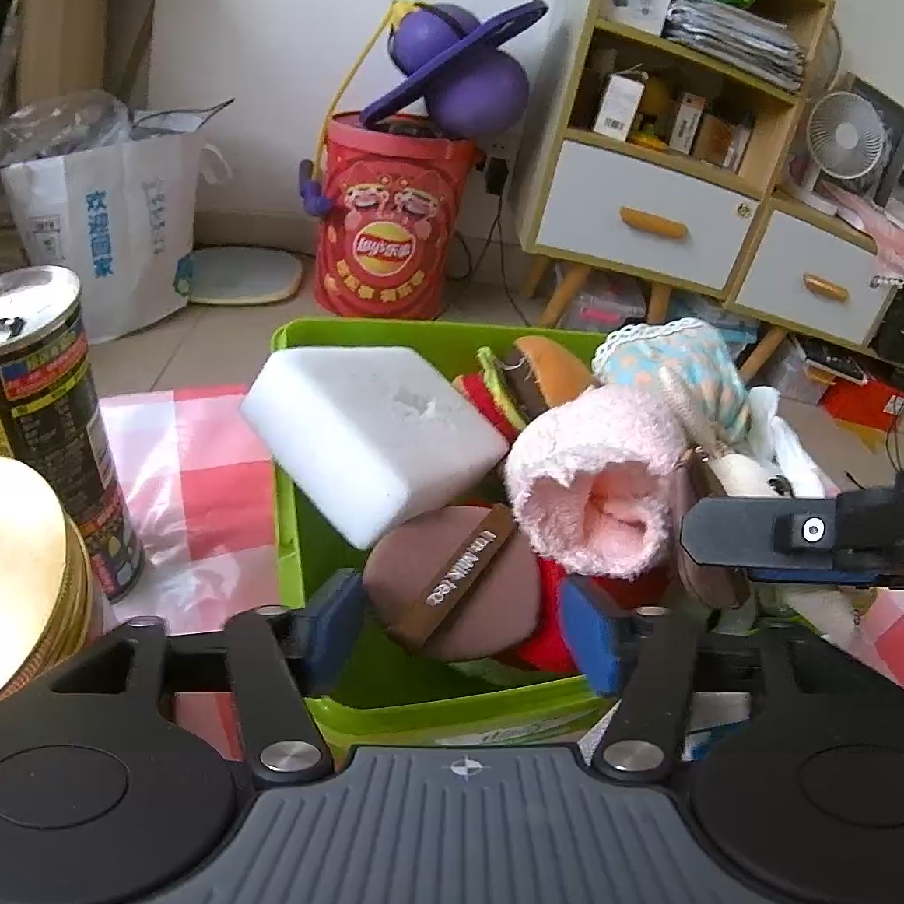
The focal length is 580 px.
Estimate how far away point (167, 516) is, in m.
0.246
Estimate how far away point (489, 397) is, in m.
0.259
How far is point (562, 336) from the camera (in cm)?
32.1
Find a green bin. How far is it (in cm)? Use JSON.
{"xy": [468, 706], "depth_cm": 14.4}
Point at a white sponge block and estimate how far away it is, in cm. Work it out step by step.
Pixel: (369, 429)
Edges: (288, 349), (442, 505)
Size in pixels = sqrt((442 - 288)^2 + (505 - 349)^2) = 219 px
Actual size: about 7.1 cm
Depth = focal length * actual size / size in pixels = 580 * 7.1 / 219 = 18.8 cm
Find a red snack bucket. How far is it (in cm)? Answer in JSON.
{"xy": [395, 190], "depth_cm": 86.1}
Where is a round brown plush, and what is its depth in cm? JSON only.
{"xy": [499, 611], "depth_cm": 15.8}
